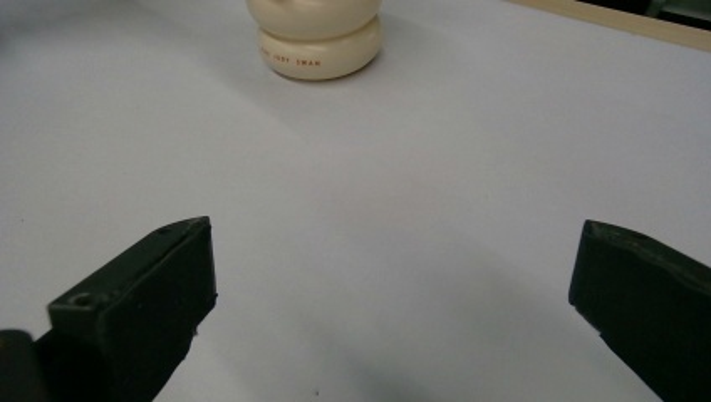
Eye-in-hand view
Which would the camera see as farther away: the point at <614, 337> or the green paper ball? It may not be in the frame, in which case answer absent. absent
Give the pixel coordinates of the cream ringed holder. It may not be in the frame, in which case answer absent. <316, 32>
